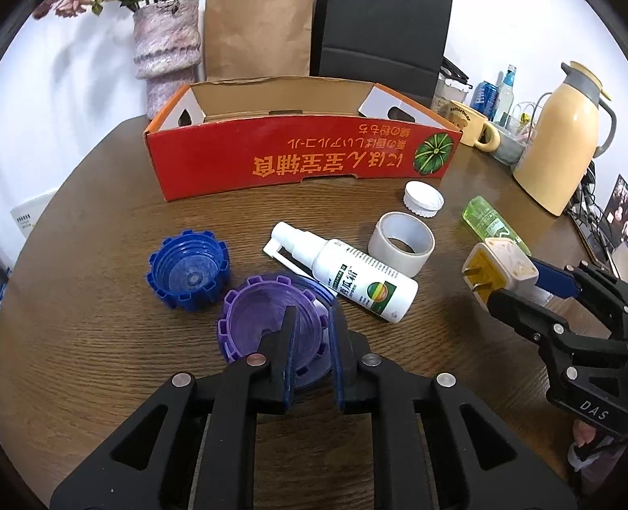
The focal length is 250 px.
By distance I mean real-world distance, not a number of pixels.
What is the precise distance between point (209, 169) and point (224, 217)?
0.146 ft

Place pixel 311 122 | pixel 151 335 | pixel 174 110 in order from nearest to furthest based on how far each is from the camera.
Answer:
pixel 151 335
pixel 311 122
pixel 174 110

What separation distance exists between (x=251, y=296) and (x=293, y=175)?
0.442 ft

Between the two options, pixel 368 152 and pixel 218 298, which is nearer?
pixel 218 298

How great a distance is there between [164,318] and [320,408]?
0.104 m

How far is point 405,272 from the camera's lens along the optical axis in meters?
0.158

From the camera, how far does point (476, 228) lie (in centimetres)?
19.9

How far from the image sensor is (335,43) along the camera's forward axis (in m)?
0.301

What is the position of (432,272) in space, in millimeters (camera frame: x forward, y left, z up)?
(173, -91, -14)

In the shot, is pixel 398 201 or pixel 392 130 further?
pixel 398 201

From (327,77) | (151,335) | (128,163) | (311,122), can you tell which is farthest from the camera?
(327,77)

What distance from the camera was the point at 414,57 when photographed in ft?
1.068

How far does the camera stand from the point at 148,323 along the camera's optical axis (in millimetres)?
122

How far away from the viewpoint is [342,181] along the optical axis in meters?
0.236

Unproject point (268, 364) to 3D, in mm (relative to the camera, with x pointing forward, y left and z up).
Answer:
(74, 15, -36)

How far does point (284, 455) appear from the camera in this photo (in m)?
0.088

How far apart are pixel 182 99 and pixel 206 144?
6.15 inches

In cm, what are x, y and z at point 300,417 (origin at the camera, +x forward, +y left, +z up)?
(10.3, 0.7, -8.1)

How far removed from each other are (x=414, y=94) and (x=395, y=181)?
0.303m

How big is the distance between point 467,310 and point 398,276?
75mm

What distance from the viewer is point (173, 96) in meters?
0.208

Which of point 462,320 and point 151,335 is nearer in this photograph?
point 151,335

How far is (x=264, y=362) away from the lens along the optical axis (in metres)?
0.074
